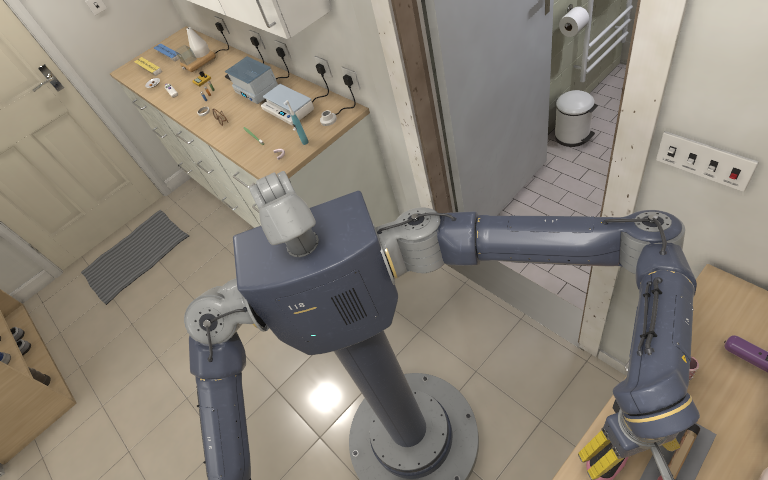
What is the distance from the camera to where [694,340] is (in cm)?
121.2

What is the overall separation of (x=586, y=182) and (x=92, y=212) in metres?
3.018

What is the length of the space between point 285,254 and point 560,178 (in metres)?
2.161

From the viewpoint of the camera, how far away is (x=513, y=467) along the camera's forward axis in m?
1.928

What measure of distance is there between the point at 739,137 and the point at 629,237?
41.5 cm

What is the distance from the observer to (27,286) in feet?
10.125

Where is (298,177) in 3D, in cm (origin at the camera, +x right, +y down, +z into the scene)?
(-34.6, -25.3, 200.3)

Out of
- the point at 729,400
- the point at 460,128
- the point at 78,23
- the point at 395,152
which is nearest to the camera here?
the point at 729,400

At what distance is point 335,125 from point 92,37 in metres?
1.679

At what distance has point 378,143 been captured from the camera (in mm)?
2248

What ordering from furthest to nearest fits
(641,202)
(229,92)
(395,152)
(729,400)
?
(229,92)
(395,152)
(641,202)
(729,400)

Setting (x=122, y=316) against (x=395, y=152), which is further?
(x=122, y=316)

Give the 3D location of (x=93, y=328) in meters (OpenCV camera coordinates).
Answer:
(-1.674, 0.510, 2.854)

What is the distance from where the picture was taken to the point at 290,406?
2.289 m

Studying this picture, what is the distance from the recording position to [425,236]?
1015 millimetres

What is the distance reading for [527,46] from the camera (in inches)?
84.84

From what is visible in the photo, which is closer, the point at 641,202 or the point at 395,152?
the point at 641,202

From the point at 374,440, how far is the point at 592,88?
2.531 meters

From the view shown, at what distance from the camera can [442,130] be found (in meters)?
2.232

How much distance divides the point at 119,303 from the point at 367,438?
178.3cm

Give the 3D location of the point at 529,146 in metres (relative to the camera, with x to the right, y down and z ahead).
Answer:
(0.768, -0.493, 2.613)

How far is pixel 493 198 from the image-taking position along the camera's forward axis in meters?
2.571
